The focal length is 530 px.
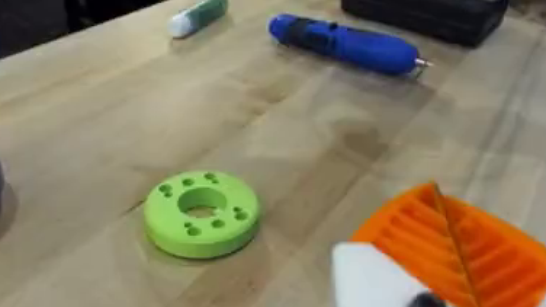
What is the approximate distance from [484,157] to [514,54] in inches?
12.45

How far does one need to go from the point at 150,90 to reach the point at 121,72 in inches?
2.49

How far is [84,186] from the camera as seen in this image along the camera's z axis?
0.459 metres

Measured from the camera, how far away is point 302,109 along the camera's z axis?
59.1 centimetres

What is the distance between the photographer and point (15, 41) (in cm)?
288.9

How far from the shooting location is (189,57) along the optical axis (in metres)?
0.691

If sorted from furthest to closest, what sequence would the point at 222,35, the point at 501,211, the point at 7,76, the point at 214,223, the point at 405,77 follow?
the point at 222,35, the point at 405,77, the point at 7,76, the point at 501,211, the point at 214,223

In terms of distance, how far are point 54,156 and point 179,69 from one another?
8.42 inches

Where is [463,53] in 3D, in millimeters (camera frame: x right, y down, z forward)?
(278, -145, 760)

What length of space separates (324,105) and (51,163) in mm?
289

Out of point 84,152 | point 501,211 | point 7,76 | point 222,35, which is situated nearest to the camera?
point 501,211

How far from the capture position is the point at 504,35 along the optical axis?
83.0cm

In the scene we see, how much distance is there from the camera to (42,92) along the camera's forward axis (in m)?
0.593

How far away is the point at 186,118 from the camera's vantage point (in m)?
0.563

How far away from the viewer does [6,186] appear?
455 millimetres

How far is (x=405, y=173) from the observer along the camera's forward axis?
0.498 m

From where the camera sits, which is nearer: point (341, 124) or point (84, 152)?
point (84, 152)

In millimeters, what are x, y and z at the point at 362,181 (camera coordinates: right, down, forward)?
(83, 26, 485)

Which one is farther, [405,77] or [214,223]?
[405,77]

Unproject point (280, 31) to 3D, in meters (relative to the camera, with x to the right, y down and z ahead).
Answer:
(0.012, -0.164, 0.727)

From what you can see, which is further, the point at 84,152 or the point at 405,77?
the point at 405,77

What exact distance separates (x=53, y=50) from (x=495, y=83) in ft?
1.860

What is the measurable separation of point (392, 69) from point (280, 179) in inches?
10.42
